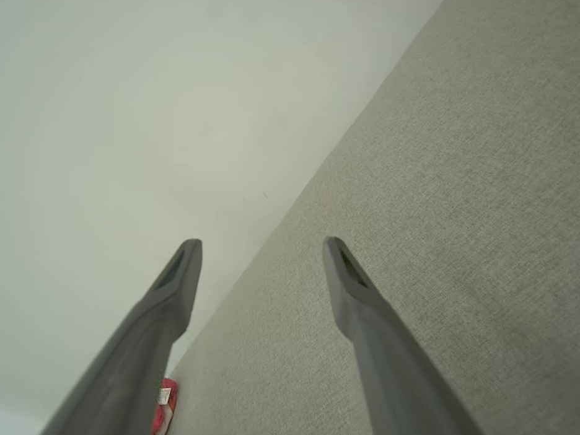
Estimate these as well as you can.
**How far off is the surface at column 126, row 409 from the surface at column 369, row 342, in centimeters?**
approx 5.6cm

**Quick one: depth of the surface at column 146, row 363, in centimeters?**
Roughly 6.6cm from the viewpoint.

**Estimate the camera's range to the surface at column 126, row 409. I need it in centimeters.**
Approximately 5.6cm.

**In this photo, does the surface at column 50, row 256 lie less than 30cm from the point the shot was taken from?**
Nope.

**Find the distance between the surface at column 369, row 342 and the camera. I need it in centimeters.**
Estimated at 7.3cm.

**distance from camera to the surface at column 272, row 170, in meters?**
Approximately 0.651m.

